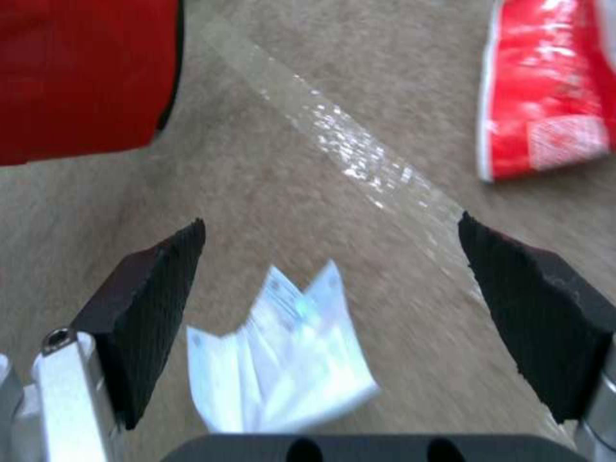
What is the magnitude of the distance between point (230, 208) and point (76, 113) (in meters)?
0.126

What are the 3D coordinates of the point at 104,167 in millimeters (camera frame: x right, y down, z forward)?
(-239, -53, 371)

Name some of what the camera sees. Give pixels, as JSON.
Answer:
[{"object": "paper", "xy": [282, 360]}]

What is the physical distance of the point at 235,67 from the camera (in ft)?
1.269

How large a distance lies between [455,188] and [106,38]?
0.268m

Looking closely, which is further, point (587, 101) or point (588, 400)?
point (587, 101)

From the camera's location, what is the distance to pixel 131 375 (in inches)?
2.98

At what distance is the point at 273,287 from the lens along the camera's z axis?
8.98 inches

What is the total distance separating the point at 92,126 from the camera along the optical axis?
0.246 metres

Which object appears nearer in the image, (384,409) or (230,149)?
(384,409)

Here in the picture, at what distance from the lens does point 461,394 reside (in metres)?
0.182

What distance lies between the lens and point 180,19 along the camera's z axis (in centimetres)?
27.6

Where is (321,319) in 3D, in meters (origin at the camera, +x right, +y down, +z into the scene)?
(0.009, 0.040, 0.184)

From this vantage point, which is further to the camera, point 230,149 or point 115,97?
point 230,149

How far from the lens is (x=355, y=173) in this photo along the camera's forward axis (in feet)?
0.887

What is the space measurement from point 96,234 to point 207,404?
22.4cm

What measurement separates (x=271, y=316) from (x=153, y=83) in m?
0.179

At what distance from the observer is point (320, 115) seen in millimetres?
312
